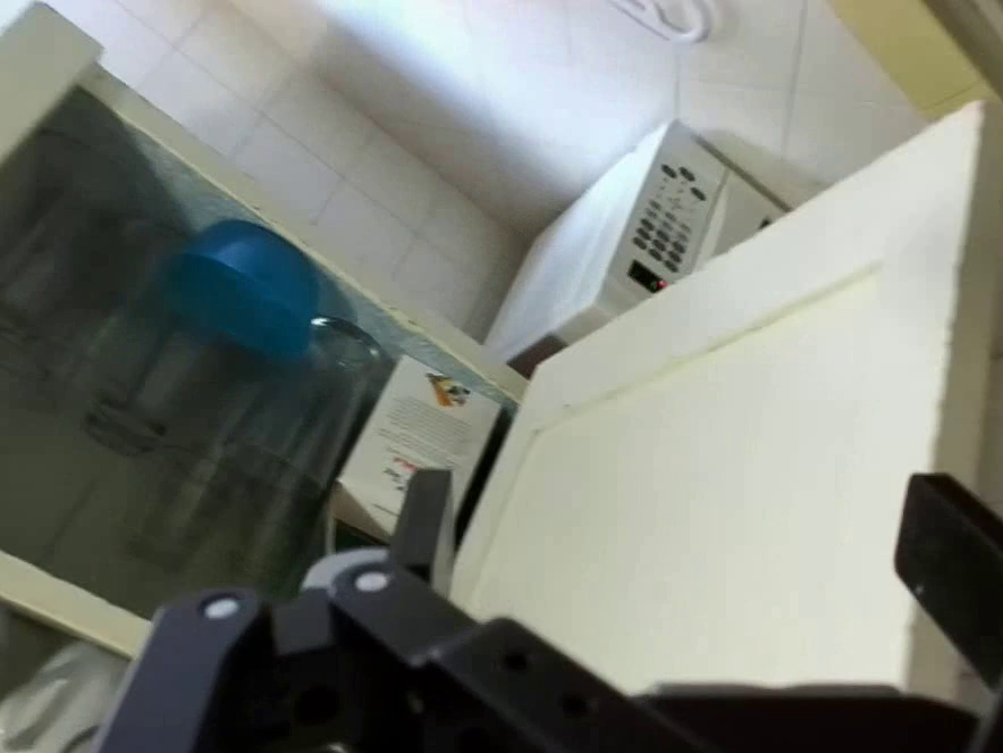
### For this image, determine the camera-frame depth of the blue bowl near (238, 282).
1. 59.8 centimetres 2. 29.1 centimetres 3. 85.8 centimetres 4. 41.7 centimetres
1.

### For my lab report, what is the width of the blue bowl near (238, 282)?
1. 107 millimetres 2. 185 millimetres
1.

